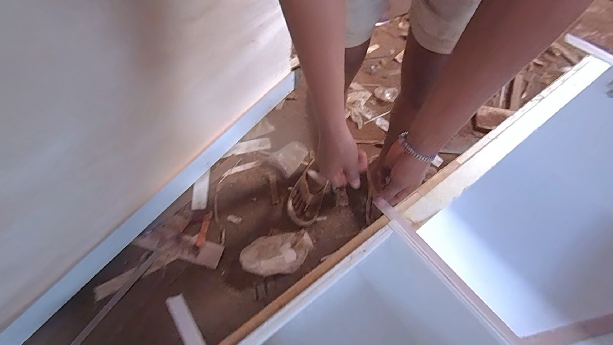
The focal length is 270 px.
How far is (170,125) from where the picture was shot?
2.385 feet

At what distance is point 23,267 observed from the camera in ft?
1.952

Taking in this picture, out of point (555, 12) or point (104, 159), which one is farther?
point (104, 159)

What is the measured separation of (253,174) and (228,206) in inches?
5.96

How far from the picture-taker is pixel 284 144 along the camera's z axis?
3.516ft

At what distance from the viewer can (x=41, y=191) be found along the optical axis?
534 mm

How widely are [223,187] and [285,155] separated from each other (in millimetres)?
259

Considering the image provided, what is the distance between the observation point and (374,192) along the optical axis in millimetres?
961

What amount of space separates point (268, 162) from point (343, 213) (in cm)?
34.0

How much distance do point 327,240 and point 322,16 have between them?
0.715 m

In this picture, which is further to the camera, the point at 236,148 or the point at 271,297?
the point at 236,148

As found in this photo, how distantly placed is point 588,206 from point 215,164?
1.583 meters

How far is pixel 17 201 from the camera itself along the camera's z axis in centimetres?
50.5

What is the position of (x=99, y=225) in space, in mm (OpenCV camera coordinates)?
(-556, 144, 713)

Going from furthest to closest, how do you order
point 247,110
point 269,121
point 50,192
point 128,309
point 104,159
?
point 269,121 > point 247,110 > point 128,309 > point 104,159 > point 50,192

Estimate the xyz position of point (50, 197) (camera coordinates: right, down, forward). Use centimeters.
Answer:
(-53.8, 5.3, 55.7)

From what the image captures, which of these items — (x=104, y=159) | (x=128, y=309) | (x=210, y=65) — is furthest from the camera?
(x=128, y=309)

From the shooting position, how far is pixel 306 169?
101.1 cm

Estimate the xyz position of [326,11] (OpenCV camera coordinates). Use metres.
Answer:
(0.024, -0.190, 0.314)

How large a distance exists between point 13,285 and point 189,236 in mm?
397

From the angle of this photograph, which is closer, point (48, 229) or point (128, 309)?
point (48, 229)

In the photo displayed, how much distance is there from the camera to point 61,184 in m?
0.561

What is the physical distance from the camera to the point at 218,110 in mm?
854
